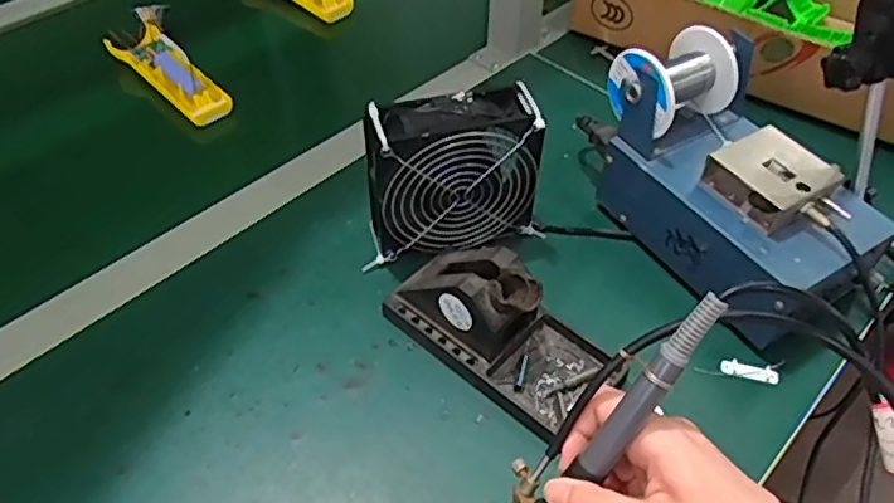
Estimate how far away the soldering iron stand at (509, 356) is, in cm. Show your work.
Edge pixels: (422, 266), (582, 390)
Physical size: about 13.3 cm
Size in the image = sqrt((582 - 422)^2 + (390 - 266)^2) = 202 px
Focal length: about 710 px
Depth = focal length * physical size / size in the image = 710 * 13.3 / 202 = 46.7 cm
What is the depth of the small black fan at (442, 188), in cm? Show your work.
Edge pixels: (522, 81), (363, 271)
Physical size: about 17.9 cm
Size in the image = sqrt((522 - 363)^2 + (271 - 81)^2) = 248 px
Depth = focal length * physical size / size in the image = 710 * 17.9 / 248 = 51.2 cm
